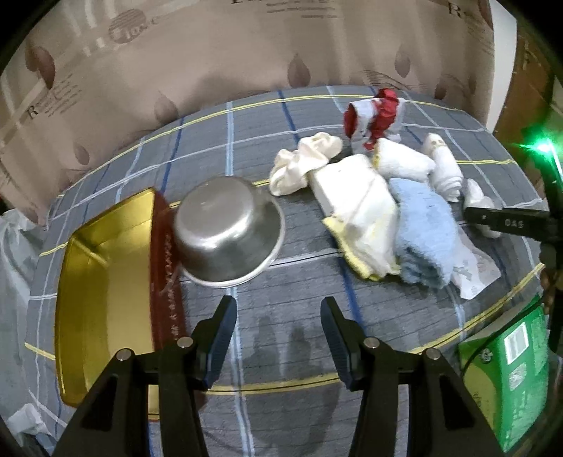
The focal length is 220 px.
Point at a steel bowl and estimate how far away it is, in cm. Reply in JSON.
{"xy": [225, 229], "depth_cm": 17.8}
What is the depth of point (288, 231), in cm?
21.5
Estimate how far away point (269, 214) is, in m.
0.203
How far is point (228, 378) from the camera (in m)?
0.149
